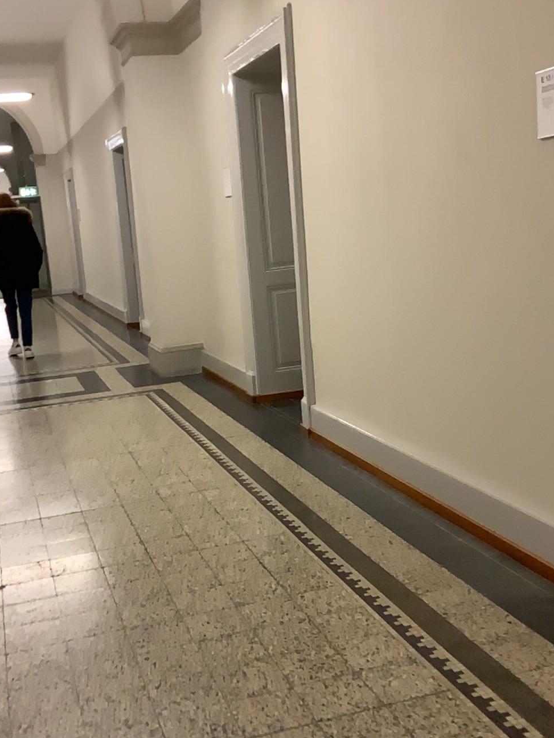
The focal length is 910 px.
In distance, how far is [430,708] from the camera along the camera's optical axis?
250 cm

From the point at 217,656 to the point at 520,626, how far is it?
0.96 metres

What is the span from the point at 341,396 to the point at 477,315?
153 cm

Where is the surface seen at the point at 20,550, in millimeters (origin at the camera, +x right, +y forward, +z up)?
(-1121, 3933, -795)

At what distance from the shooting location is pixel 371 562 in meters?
3.51

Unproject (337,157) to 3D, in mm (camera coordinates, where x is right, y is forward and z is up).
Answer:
(307, 4689, 1086)

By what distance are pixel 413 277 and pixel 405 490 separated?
3.34 ft

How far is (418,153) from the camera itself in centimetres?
388

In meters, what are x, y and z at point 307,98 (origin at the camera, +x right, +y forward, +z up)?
(0.16, 4.96, 1.48)

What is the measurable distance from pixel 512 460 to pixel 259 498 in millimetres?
1348

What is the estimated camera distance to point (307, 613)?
10.3 feet

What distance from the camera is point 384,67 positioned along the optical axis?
4.09 metres

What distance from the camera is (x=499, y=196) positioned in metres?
3.33

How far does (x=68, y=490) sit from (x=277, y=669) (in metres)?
2.32

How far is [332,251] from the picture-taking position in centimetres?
482

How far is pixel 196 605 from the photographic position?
325 centimetres

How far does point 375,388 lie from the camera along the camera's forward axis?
462 centimetres
